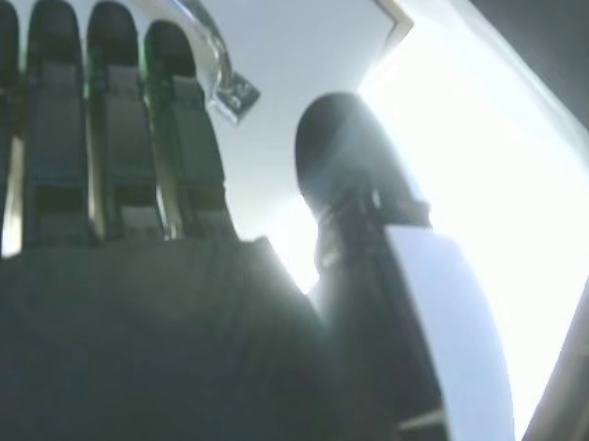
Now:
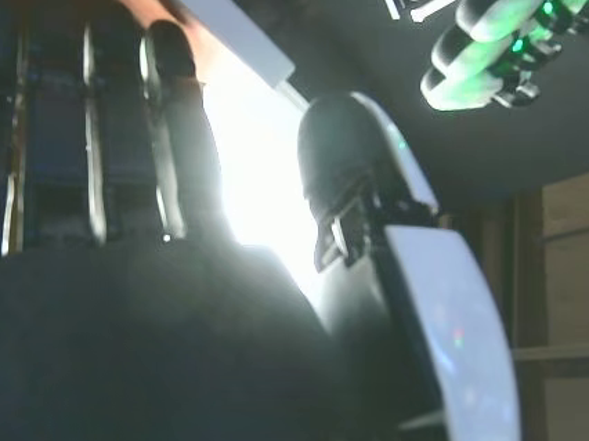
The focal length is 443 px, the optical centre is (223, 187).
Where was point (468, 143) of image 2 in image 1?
out of view
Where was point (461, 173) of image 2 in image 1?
out of view
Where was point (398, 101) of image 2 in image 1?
out of view
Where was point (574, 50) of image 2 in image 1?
out of view
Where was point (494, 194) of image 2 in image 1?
out of view
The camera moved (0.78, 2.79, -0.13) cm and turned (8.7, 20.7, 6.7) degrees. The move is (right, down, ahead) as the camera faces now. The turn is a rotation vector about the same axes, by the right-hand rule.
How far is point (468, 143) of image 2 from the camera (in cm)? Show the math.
Same point in image 1: out of view, so can't triangulate
Depth by eye ~ 80.5 cm
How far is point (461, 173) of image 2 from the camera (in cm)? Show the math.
Same point in image 1: out of view, so can't triangulate
Depth by eye ~ 84.9 cm
